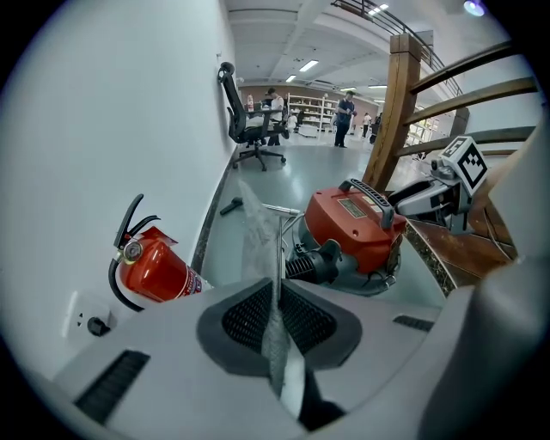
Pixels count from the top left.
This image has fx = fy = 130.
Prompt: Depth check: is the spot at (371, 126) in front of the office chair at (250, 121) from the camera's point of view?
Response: no

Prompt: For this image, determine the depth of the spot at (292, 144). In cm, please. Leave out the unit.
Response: 245.3

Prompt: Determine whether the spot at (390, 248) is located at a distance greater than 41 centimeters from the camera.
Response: no

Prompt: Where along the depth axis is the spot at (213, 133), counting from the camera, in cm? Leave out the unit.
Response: 89.9

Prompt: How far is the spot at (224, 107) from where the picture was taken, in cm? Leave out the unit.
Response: 118.1

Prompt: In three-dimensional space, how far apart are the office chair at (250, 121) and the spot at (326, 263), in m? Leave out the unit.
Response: 1.455

